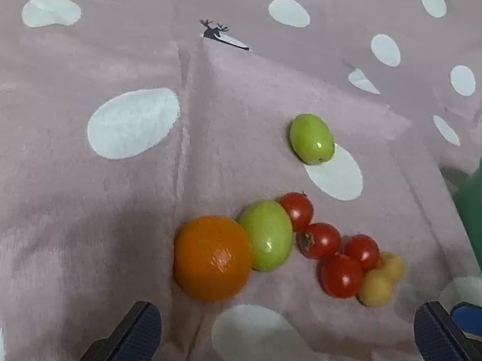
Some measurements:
Give me the range from the camera to the pink spotted cloth at x=18, y=176. Give it in inches.
around 6.2 inches
Which is more close to camera, the orange at x=213, y=258 or the green fruit at x=267, y=234?
the orange
Can you estimate how wide the orange at x=213, y=258 actually is in inches?
around 1.6 inches
